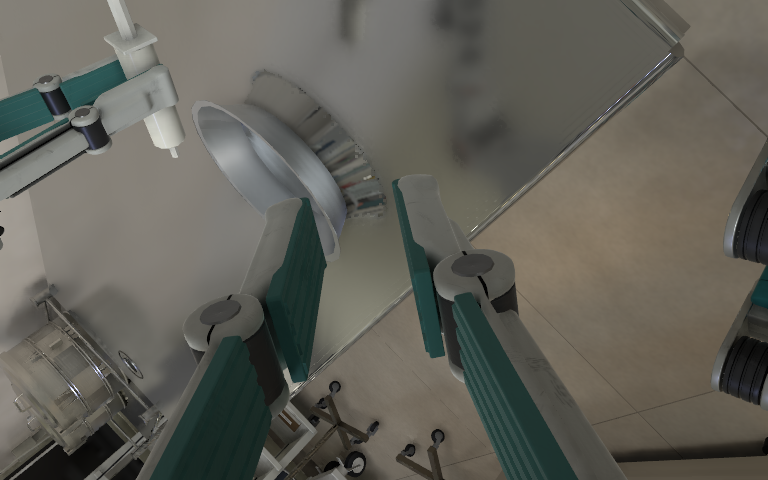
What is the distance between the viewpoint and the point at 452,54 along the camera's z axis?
37.6cm

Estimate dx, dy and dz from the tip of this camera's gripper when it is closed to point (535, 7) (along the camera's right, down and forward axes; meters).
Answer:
(0.088, -0.127, 0.153)

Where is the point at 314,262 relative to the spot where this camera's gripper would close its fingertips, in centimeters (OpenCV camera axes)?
(-1.3, 0.4, 0.1)

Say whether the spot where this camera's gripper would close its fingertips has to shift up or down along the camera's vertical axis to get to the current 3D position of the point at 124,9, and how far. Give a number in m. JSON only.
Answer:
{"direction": "up", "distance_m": 0.143}

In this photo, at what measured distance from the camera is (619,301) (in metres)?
1.468

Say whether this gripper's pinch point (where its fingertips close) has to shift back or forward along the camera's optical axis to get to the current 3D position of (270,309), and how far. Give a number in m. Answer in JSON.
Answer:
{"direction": "back", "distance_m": 0.039}

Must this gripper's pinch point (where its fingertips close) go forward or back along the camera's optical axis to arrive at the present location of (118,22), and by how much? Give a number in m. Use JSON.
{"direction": "forward", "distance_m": 0.201}

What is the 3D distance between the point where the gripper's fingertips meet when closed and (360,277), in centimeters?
42.1

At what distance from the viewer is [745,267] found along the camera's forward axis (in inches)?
47.80

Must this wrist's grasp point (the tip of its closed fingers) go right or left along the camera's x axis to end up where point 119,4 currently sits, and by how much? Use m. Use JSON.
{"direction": "left", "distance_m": 0.152}

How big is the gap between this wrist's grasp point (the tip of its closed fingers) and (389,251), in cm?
36.4

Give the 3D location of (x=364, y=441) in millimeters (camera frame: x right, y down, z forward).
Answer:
(-87, 899, 2711)

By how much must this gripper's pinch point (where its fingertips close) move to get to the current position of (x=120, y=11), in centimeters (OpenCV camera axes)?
(-15.2, -14.1, 19.6)

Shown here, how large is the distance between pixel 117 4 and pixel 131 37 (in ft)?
0.072

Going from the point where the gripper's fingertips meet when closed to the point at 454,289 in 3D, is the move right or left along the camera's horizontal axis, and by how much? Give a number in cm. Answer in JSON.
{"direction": "right", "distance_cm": 2.1}

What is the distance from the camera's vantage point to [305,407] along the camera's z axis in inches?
127.62

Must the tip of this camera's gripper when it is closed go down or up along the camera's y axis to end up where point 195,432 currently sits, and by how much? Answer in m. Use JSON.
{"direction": "down", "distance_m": 0.029}

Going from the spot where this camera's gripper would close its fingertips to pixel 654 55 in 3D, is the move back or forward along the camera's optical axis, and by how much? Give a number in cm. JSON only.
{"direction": "forward", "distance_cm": 12.8}
